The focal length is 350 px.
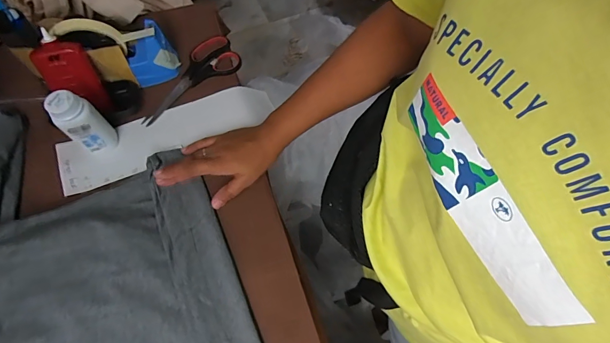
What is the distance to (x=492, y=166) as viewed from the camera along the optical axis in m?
0.19

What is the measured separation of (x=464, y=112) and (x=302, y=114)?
0.858 ft

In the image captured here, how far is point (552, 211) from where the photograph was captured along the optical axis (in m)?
0.17

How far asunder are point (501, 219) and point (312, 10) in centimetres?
168.7

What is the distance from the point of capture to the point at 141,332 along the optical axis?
1.318ft

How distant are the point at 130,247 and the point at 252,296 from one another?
15.6 centimetres

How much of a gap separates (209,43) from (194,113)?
0.409 feet

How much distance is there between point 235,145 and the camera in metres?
0.46

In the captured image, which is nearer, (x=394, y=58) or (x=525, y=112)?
(x=525, y=112)

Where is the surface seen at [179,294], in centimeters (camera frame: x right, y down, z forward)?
(-14.7, 14.5, 42.0)

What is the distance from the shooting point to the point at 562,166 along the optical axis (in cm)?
17.0

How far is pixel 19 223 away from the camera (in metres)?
0.41

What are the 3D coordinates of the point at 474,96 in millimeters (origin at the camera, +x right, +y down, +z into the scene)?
(95, -42, 198)

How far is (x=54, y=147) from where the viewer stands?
1.605 ft

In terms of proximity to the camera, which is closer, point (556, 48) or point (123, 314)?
point (556, 48)

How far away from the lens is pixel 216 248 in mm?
440

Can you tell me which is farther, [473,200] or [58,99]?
[58,99]

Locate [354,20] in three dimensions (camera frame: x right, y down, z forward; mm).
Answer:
(253, -762, 1776)

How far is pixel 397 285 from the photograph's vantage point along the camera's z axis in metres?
0.34

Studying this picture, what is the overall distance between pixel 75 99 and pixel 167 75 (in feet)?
0.48

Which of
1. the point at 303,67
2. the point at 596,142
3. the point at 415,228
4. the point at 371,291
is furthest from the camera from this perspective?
the point at 303,67

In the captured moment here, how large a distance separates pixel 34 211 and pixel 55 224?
0.06 metres

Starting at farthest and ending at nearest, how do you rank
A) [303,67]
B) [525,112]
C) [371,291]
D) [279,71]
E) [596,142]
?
1. [279,71]
2. [303,67]
3. [371,291]
4. [525,112]
5. [596,142]
